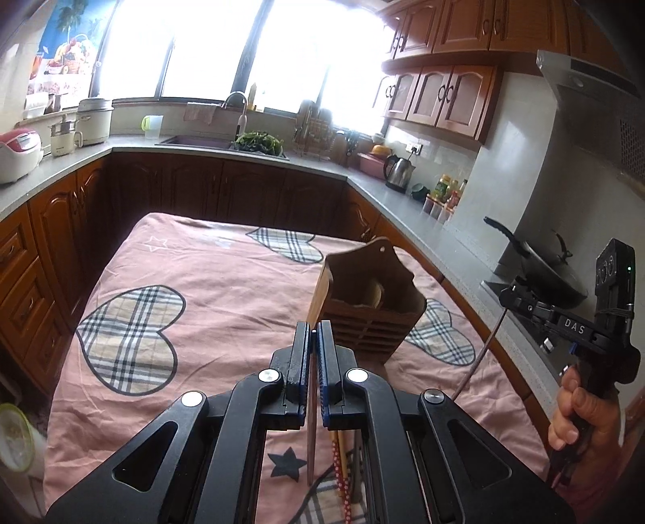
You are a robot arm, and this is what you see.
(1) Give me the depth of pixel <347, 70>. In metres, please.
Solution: About 1.626 metres.
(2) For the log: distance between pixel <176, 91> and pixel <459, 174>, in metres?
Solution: Estimated: 2.133 metres.
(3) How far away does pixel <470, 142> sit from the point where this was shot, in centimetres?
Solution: Roughly 92.9 centimetres.
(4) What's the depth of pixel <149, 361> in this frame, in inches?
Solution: The camera is 10.2 inches from pixel <149, 361>.
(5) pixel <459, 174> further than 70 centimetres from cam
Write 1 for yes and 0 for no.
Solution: 1
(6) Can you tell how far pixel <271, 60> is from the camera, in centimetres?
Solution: About 146.7 centimetres.
